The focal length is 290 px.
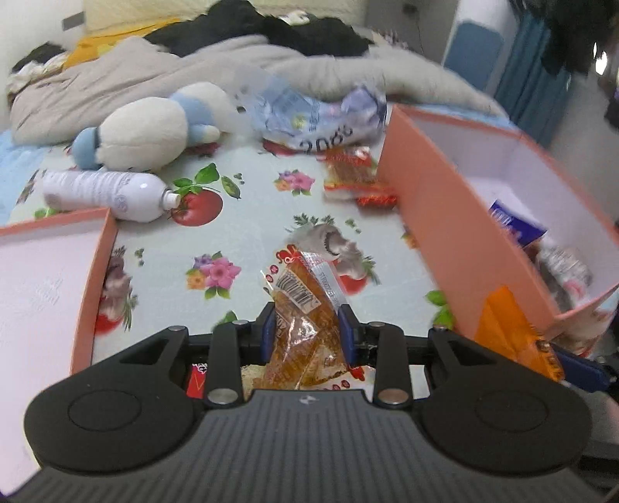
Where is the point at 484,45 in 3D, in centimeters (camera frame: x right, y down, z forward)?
(104.9, -117.3, 117.6)

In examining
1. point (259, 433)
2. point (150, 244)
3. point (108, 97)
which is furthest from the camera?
point (108, 97)

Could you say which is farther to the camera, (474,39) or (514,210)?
(474,39)

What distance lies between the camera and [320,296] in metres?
0.16

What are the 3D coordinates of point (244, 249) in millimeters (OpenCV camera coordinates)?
(-70, 7, 312)

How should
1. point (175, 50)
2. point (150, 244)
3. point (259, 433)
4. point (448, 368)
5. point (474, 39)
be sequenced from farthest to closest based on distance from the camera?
1. point (474, 39)
2. point (175, 50)
3. point (150, 244)
4. point (448, 368)
5. point (259, 433)

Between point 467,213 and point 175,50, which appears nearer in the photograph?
point 467,213

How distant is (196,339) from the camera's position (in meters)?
0.09

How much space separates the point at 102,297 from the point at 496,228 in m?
0.38

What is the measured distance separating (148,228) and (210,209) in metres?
0.08

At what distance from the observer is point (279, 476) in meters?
0.04

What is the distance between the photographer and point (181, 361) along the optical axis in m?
0.08

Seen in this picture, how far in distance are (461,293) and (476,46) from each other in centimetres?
179.6

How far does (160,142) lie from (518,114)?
8.229 feet

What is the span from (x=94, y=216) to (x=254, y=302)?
0.23 meters

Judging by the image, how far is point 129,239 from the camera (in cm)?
30.1

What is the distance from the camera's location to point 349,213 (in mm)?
374

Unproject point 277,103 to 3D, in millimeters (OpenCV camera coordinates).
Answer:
(-54, -245, 465)

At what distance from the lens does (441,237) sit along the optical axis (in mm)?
294

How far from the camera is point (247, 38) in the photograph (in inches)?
25.00

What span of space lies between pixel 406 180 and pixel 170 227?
30.3 centimetres

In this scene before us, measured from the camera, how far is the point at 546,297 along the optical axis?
0.515 feet

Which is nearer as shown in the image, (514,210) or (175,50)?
(514,210)
